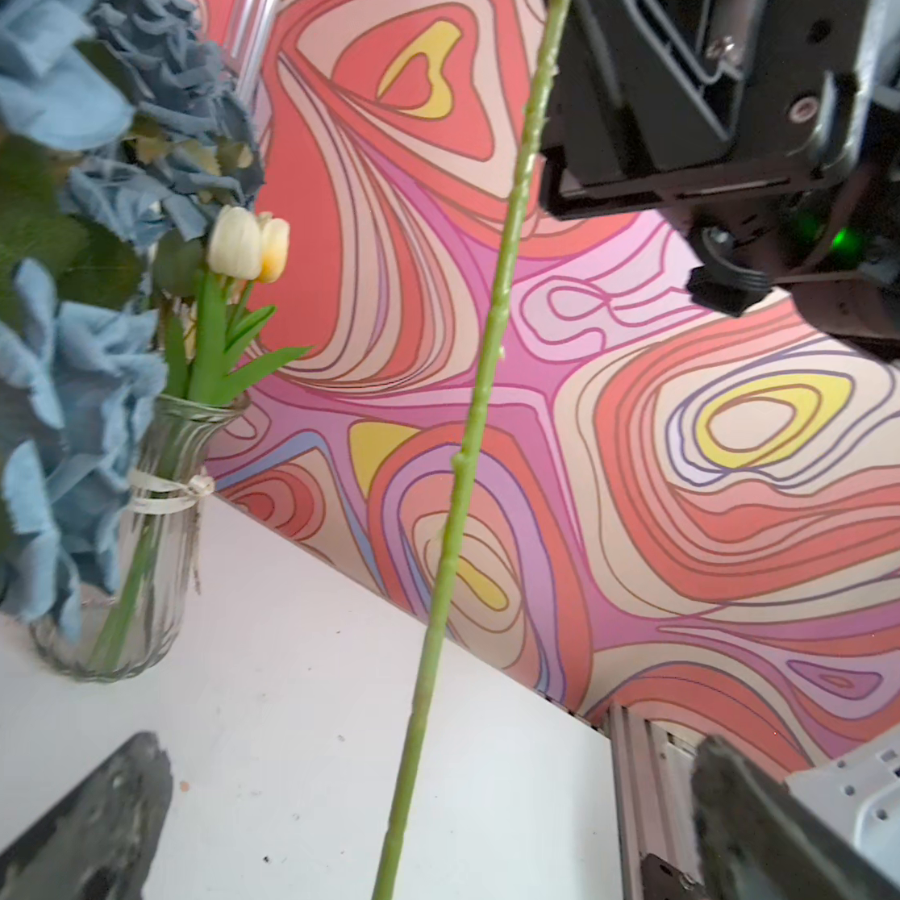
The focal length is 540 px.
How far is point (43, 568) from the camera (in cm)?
11.3
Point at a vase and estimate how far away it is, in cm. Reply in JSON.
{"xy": [129, 631], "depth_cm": 39.2}
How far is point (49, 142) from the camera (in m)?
0.11
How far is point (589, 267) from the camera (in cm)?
58.8
